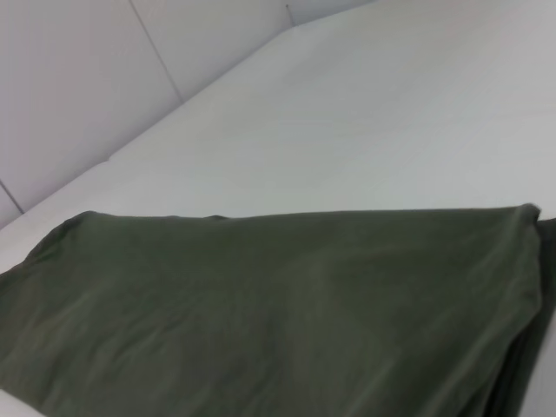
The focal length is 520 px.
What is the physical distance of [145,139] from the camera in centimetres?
95.3

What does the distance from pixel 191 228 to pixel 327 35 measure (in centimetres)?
66.3

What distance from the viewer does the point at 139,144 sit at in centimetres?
93.2

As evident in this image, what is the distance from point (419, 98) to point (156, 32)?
65.7 cm

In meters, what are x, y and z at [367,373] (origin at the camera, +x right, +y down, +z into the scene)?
(0.043, 0.084, 0.274)

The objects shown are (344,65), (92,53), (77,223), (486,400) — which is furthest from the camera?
(92,53)

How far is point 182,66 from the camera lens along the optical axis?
1.09m

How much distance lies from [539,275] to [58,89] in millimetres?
856

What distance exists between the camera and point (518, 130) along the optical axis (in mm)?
424

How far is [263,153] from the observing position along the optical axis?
63.0 centimetres

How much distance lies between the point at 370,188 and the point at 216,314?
0.547 ft

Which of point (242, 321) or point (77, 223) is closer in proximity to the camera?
point (242, 321)

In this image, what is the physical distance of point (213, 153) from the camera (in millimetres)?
713

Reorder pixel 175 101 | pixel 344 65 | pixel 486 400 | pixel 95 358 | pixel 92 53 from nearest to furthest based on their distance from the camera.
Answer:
pixel 486 400, pixel 95 358, pixel 344 65, pixel 92 53, pixel 175 101

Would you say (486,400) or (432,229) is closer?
(486,400)

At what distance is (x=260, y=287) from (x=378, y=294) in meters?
0.10

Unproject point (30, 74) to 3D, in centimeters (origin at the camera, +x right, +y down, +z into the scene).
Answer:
(-41.8, -22.7, 88.2)

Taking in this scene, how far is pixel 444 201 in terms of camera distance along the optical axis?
0.38 meters

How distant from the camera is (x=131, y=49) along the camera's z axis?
39.65 inches

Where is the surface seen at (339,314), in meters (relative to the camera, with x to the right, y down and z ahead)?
(0.034, 0.064, 0.322)

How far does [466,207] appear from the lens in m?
0.36

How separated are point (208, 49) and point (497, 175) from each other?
87.4 cm
